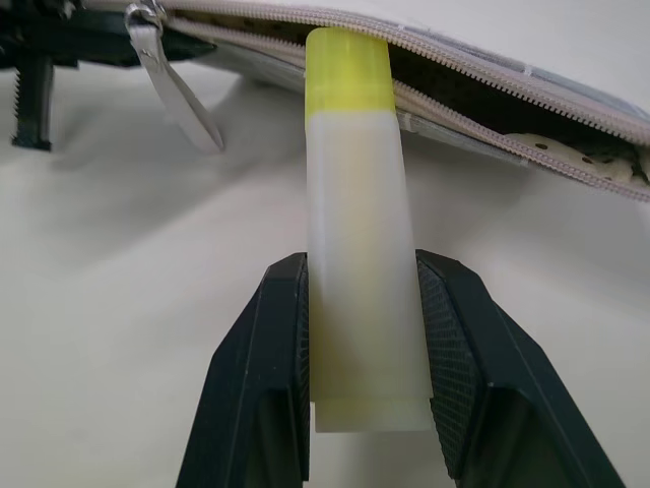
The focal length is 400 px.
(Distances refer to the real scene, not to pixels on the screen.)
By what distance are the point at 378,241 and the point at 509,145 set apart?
5.6 centimetres

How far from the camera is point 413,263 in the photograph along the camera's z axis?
86 mm

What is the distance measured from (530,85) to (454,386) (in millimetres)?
70

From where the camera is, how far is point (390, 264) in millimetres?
85

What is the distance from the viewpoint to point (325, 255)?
0.086m

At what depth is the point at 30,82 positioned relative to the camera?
0.558ft

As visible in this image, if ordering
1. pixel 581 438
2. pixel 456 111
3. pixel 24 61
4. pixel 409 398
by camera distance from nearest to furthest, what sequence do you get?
pixel 581 438
pixel 409 398
pixel 456 111
pixel 24 61

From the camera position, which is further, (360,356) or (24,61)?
(24,61)

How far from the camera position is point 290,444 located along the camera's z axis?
62mm

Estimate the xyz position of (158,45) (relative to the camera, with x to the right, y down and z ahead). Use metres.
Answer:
(-0.057, -0.070, 0.140)

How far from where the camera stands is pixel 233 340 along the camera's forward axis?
6.5 centimetres

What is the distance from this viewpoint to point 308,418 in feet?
0.222

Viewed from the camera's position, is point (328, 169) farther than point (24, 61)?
No

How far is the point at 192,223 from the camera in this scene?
0.159 meters

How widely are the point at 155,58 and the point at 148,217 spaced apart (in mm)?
59

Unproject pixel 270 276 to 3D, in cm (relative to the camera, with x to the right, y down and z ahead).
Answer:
(-1.0, 0.6, 7.9)

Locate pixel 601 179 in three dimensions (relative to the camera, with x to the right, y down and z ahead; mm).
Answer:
(75, -17, 107)

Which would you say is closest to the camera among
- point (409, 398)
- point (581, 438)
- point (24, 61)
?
point (581, 438)

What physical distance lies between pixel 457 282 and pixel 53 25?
6.98 inches

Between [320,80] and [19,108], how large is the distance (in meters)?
0.148

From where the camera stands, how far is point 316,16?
0.334 feet

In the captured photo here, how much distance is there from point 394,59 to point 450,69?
0.015 m
